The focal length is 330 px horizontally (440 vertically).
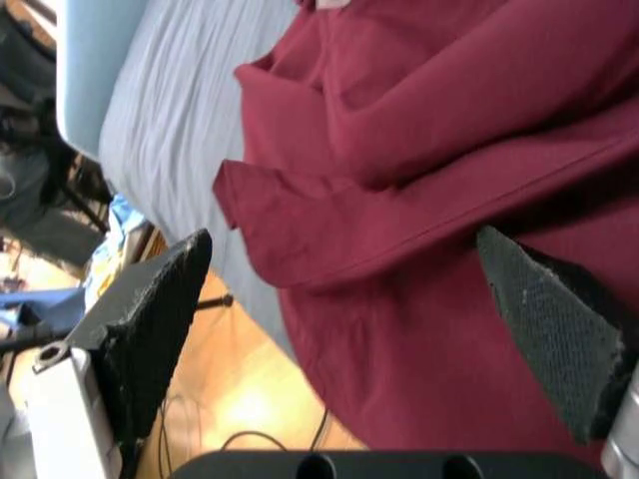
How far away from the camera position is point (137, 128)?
2.314 ft

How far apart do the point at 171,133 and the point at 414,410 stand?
51.9 cm

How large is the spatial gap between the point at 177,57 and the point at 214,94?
0.213 m

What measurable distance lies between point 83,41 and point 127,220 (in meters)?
0.472

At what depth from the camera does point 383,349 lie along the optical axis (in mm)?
169

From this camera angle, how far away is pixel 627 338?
6.6 centimetres

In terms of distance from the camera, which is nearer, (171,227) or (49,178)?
(171,227)

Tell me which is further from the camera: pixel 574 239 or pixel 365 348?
pixel 365 348

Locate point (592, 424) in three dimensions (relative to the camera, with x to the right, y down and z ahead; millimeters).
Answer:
(62, 31, 72)

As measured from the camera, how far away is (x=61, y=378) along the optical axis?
0.064 metres

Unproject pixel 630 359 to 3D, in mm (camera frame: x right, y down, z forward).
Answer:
(65, 18, 66)

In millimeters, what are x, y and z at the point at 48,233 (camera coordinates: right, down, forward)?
(-1380, -34, 1641)

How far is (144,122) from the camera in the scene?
0.672 metres

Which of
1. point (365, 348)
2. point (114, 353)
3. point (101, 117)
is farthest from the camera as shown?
point (101, 117)

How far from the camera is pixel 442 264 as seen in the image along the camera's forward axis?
0.159 metres

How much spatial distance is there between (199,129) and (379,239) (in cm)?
38.6

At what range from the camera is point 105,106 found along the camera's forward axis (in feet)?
3.517

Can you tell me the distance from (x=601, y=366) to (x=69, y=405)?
0.363 ft

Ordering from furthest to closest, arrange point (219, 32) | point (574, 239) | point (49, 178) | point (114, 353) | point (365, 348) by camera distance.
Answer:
point (49, 178) > point (219, 32) > point (365, 348) > point (574, 239) > point (114, 353)

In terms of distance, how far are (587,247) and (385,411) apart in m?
0.100

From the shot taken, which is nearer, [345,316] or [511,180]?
[511,180]

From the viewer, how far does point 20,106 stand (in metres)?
1.335

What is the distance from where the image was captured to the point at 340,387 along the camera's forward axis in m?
0.183
